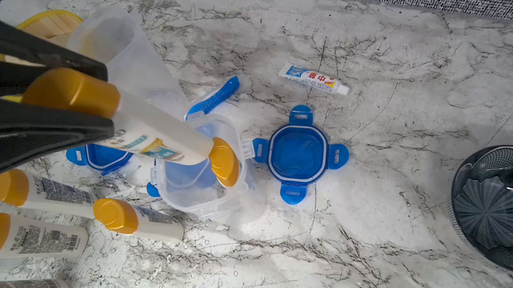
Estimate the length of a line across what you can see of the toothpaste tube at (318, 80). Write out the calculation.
Real span ≈ 10.8 cm
Edge pixels: (282, 68), (348, 91)
Span in the image = √((348 − 282)² + (91 − 68)²) = 70 px
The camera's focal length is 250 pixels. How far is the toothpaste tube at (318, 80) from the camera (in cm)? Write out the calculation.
Depth = focal length × real span / span in the image = 250 × 10.8 / 70 = 38.6 cm
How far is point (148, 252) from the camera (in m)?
0.339
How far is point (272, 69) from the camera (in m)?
0.403
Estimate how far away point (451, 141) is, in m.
0.328
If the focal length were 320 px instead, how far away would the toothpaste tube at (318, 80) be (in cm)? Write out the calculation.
Depth = focal length × real span / span in the image = 320 × 10.8 / 70 = 49.4 cm
